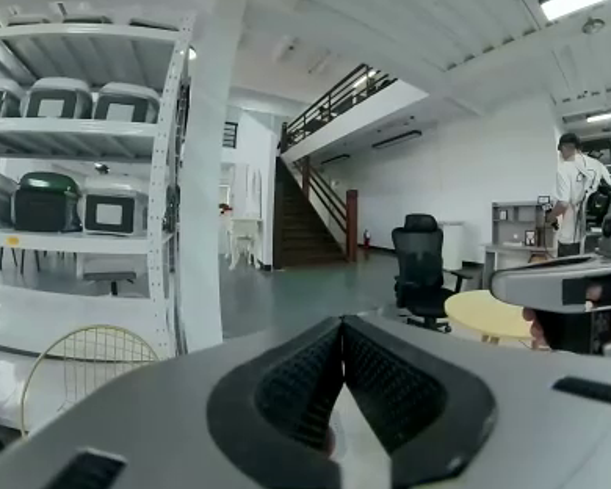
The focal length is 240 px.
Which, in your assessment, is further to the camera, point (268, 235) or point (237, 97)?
point (237, 97)

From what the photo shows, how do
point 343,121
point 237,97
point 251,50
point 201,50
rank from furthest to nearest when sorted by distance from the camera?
point 237,97, point 251,50, point 343,121, point 201,50

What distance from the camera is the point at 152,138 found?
770 mm

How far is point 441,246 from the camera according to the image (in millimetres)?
2010

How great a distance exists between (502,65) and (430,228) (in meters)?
1.867

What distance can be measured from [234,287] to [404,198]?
3.487 m

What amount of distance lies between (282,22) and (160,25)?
3.369 feet

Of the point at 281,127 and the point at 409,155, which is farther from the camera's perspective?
the point at 281,127

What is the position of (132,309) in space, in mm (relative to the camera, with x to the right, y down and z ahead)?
(-931, 380, 1171)

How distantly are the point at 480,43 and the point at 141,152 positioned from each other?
118.57 inches

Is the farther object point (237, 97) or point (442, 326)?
point (237, 97)

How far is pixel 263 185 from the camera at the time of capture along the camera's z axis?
3.536 metres

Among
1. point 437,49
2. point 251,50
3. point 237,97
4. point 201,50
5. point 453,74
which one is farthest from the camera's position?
point 237,97

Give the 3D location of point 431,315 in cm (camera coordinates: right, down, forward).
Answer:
(90.2, 55.5, 160.1)

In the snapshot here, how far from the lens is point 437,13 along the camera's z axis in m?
1.193

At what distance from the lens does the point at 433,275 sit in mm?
2007

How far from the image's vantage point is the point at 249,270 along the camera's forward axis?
3.479 metres

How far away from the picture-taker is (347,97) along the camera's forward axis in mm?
4197

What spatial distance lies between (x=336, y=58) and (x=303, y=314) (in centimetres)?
690.0

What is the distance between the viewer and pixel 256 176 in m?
3.943

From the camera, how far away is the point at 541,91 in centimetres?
178.7

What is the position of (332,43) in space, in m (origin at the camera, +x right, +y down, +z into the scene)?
(0.192, -1.694, 1.543)

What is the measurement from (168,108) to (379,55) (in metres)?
1.931
